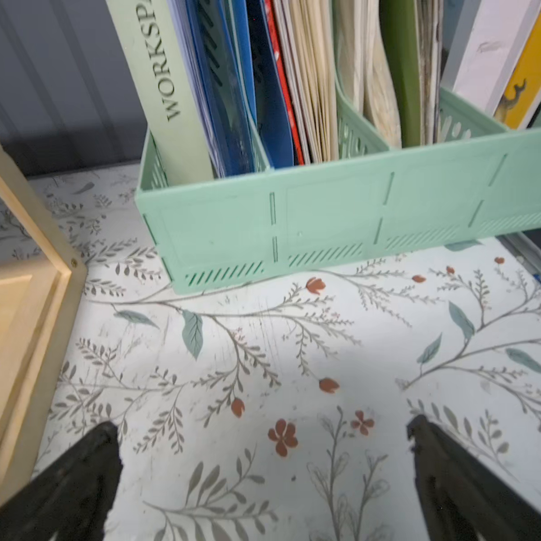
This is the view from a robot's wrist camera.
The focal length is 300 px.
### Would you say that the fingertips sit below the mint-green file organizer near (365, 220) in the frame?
Yes.

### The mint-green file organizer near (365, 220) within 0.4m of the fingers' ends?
Yes.

